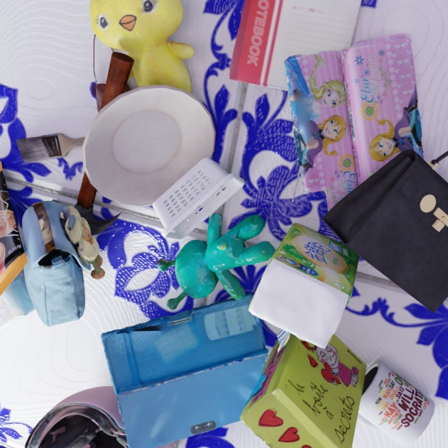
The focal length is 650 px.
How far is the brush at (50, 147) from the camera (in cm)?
100.3
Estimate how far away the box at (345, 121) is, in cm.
82.8
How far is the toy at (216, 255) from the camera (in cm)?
92.8
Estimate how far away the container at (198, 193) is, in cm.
91.1
